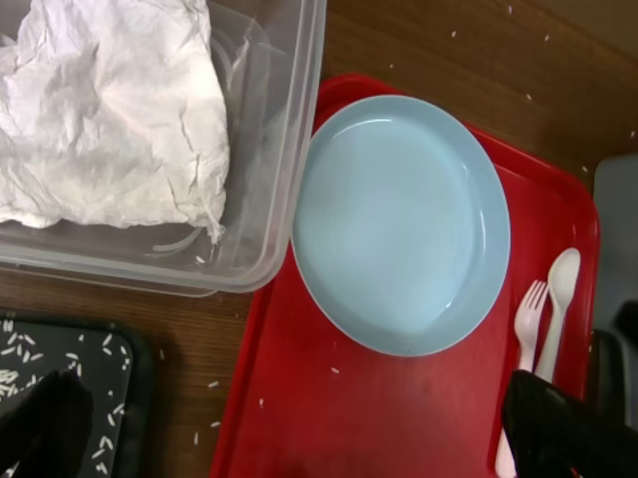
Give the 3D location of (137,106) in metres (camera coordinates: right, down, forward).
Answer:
(-0.101, -0.073, 0.234)

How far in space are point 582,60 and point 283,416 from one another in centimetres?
44.0

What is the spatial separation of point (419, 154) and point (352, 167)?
6.0cm

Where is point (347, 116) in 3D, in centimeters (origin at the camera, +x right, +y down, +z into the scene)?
(2.0, -8.7, 30.5)

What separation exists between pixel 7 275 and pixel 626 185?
489 millimetres

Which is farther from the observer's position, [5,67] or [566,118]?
[566,118]

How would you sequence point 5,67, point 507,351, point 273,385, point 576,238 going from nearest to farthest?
1. point 5,67
2. point 273,385
3. point 507,351
4. point 576,238

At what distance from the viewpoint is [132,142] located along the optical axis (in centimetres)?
23.3

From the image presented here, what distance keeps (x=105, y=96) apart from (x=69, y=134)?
0.030 metres

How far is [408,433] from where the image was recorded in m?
0.313

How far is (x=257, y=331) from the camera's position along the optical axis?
0.896 feet

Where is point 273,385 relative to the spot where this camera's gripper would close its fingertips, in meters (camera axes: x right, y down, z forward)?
(-0.024, 0.060, 0.180)

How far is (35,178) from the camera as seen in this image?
211mm

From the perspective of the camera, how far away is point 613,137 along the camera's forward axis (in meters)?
0.447

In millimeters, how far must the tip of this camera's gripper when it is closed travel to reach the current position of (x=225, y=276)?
88

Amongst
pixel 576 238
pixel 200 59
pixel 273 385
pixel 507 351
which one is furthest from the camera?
pixel 576 238

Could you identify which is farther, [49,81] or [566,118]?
[566,118]

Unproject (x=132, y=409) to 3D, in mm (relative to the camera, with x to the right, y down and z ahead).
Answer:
(-107, 97, 240)

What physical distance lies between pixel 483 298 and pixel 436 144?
0.408 ft

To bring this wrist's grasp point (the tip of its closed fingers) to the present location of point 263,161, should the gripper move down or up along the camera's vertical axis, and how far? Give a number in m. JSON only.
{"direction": "up", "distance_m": 0.074}

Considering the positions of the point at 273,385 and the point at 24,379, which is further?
the point at 273,385

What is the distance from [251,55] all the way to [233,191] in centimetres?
9.6

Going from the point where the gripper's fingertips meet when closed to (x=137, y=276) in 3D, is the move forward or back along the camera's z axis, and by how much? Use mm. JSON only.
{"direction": "forward", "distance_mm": 68}

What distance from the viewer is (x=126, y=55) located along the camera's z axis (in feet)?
0.754

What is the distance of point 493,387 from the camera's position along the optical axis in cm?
34.9

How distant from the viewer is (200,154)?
24.0cm

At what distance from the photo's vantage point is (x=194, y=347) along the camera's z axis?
26.1cm
